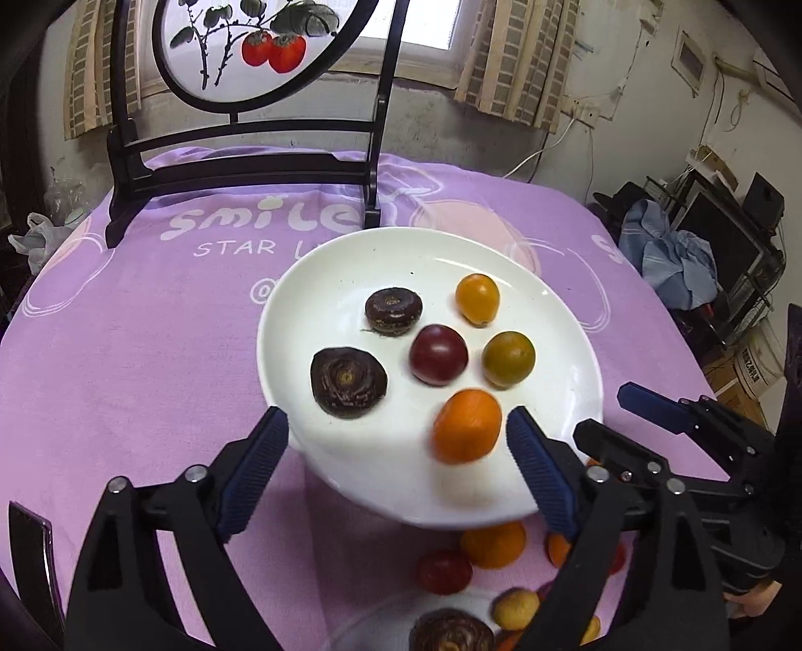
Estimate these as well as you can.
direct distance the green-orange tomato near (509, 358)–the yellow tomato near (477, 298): 6.2 centimetres
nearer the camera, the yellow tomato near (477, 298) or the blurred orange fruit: The blurred orange fruit
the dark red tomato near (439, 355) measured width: 3.7 centimetres
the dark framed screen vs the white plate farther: The dark framed screen
